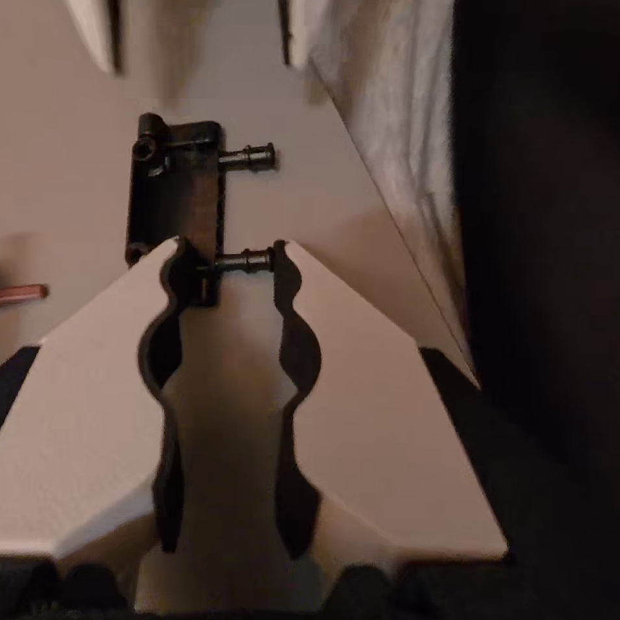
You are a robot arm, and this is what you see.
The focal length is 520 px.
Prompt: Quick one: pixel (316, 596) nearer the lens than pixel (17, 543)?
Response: nope

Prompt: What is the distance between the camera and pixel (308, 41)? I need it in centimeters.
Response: 12.4 centimetres

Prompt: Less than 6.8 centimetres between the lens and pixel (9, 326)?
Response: nope

